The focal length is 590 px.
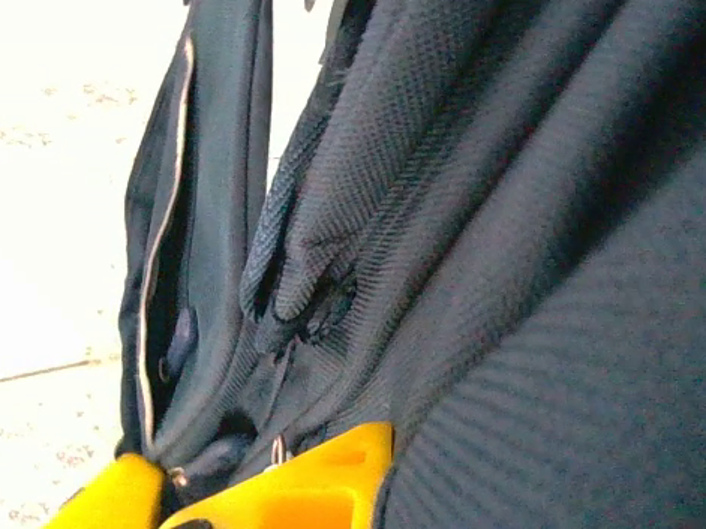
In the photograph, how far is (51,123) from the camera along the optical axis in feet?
1.732

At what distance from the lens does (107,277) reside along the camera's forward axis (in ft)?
2.532

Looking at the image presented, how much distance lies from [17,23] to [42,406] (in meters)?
0.612

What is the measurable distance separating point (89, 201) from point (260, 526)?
63.4 centimetres

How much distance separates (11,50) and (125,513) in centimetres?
40.1

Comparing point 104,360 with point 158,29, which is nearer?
point 158,29

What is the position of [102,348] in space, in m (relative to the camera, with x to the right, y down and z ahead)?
(-0.330, 0.111, 0.808)

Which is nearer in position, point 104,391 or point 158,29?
point 158,29

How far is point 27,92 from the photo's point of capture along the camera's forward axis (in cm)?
49.1

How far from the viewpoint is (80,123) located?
21.22 inches

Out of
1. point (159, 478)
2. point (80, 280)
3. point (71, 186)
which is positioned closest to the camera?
point (159, 478)

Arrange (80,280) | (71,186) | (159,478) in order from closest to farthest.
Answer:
(159,478) → (71,186) → (80,280)

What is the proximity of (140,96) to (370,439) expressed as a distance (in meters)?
0.523

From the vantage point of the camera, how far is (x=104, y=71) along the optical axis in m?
0.500

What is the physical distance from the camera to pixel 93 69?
0.495 meters

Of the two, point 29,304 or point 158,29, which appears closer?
point 158,29

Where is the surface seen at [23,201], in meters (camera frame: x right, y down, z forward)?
(-0.323, -0.063, 0.597)

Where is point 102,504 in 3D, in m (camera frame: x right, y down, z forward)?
(-0.078, 0.075, 0.192)

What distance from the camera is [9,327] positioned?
784 mm

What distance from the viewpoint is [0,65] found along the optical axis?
461mm

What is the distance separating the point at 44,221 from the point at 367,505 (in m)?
0.655

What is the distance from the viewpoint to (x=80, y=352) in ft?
3.004
